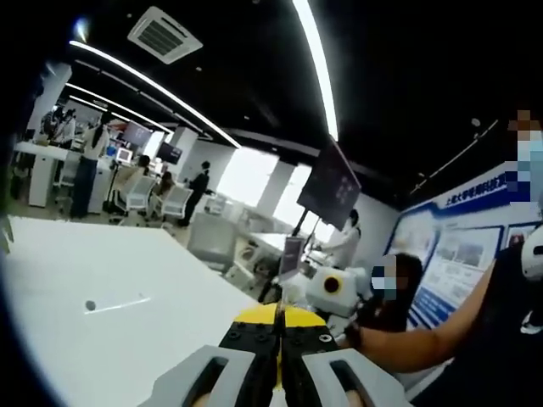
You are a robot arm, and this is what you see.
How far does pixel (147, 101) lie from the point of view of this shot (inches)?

124.3

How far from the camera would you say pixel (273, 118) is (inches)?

125.1

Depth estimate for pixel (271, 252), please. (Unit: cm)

207.2

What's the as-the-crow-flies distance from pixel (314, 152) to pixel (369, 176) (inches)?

51.2

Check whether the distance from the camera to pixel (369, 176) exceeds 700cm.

nope

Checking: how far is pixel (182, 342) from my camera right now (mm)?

370

